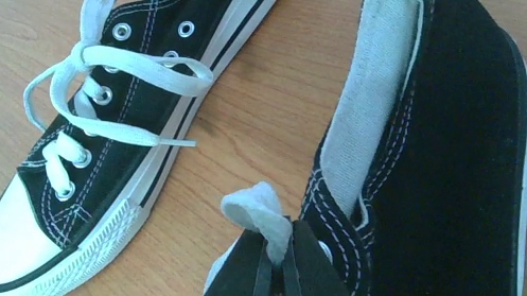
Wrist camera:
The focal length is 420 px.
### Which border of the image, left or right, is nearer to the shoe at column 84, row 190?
left

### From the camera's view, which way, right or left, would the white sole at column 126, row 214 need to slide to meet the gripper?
right

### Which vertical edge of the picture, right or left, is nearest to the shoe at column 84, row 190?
left

